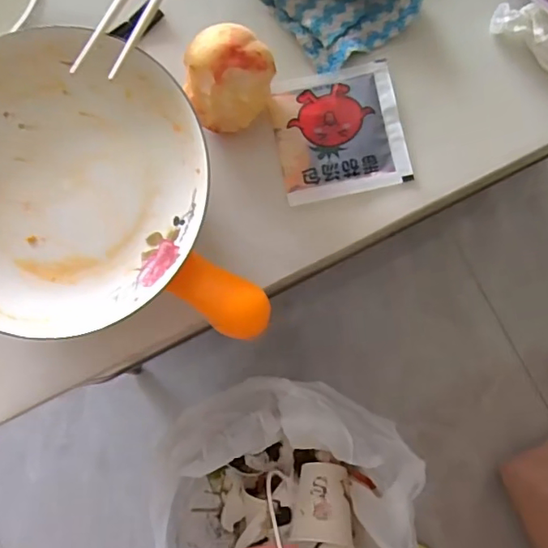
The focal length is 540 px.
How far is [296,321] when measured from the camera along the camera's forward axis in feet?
2.718

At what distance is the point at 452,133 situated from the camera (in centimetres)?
38.5

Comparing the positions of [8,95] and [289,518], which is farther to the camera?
[289,518]

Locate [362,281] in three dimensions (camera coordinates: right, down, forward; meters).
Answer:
(0.137, 0.012, 0.838)

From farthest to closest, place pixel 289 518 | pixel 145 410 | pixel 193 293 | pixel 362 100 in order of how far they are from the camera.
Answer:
pixel 145 410
pixel 289 518
pixel 362 100
pixel 193 293

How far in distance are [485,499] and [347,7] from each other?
0.710 metres

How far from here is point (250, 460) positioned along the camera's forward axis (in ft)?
2.177

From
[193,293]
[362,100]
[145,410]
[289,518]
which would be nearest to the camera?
[193,293]

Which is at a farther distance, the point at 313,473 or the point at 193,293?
the point at 313,473

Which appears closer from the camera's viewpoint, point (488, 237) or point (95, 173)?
point (95, 173)

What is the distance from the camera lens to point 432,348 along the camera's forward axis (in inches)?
32.37

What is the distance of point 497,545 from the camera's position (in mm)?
783

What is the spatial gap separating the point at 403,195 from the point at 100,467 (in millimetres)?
626

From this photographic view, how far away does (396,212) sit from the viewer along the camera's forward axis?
1.244 ft

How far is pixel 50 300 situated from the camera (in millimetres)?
315

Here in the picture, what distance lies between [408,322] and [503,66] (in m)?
0.493

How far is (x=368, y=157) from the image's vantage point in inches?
14.90

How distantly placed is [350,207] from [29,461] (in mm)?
666

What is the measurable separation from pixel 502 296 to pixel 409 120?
20.64 inches

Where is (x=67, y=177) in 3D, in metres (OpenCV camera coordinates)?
(-0.125, -0.058, 0.332)

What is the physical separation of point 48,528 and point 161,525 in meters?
0.361

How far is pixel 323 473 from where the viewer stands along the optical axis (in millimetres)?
609

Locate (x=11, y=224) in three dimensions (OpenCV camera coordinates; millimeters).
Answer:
(-157, -29, 327)
